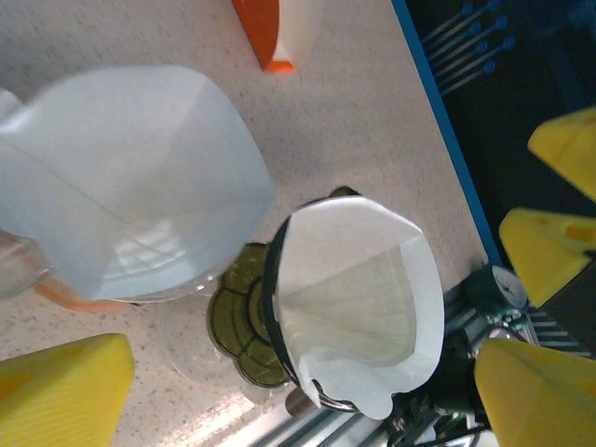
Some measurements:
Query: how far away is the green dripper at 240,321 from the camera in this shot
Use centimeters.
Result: About 22.1 cm.
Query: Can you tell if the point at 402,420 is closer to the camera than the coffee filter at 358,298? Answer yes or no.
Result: No.
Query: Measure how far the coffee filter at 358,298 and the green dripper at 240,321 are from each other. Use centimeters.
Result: About 7.3 cm.
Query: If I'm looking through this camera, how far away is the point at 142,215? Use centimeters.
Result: About 21.7 cm.
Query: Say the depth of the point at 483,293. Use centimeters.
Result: About 55.7 cm.
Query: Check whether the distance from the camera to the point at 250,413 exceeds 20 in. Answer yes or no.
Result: No.
